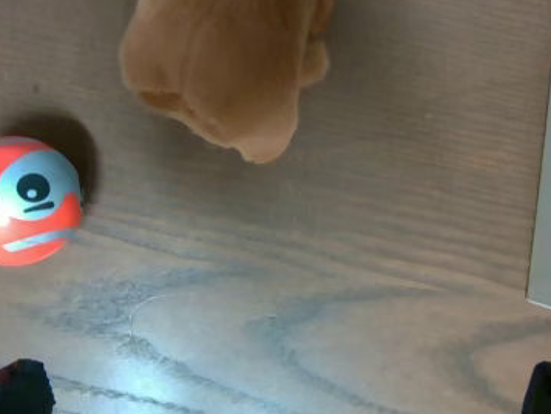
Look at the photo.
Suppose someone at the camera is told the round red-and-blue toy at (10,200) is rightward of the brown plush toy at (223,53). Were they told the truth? no
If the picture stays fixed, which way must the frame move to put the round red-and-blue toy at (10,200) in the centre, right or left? left
